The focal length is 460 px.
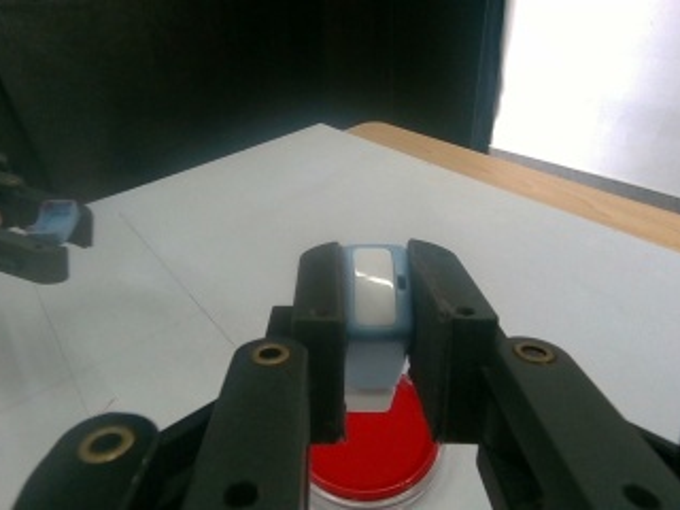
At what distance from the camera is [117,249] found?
0.41 metres

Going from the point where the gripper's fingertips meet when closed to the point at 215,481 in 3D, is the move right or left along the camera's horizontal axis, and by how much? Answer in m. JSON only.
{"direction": "left", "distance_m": 0.020}

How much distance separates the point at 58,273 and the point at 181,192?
0.29m

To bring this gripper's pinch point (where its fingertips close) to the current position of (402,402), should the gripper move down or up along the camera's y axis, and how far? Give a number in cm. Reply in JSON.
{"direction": "down", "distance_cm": 7.1}

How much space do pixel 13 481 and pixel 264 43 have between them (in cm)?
117.5

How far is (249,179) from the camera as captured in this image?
1.663ft

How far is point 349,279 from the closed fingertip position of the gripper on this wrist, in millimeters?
19

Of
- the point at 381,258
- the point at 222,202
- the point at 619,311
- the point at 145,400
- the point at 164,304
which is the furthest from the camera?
the point at 222,202

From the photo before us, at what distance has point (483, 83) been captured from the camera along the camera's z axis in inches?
53.55

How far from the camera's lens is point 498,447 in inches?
2.81

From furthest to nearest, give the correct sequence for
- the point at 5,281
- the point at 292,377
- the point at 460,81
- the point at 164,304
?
the point at 460,81 → the point at 5,281 → the point at 164,304 → the point at 292,377

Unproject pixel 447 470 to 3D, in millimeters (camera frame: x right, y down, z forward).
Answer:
(52, 105, 224)

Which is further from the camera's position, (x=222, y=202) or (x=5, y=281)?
(x=222, y=202)

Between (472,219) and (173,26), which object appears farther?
(173,26)

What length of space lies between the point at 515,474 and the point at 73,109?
121.1cm

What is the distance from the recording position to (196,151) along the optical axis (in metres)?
1.22

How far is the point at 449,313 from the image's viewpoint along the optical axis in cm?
7.4

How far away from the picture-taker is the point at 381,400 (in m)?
0.11

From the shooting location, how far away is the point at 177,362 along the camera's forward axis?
29.4 centimetres

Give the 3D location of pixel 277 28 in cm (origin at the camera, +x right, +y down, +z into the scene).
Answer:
(-16.4, -59.3, 120.0)

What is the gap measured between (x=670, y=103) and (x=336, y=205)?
1361mm

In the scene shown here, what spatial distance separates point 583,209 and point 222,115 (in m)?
1.00

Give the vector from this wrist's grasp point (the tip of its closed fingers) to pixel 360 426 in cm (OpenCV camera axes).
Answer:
(0.3, 8.0, 12.1)

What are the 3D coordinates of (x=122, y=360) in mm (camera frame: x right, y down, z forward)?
(-143, 69, 299)

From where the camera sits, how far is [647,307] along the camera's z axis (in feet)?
1.00

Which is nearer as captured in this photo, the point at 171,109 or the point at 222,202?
the point at 222,202

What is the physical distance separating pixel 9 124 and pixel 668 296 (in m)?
1.21
